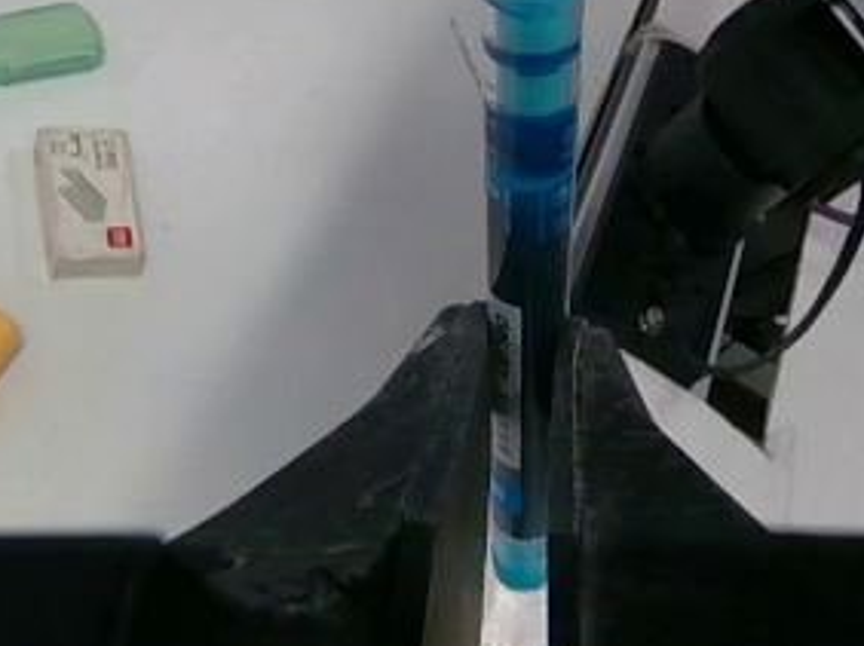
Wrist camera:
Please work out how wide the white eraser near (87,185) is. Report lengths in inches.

1.3

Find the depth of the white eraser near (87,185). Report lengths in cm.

42.5

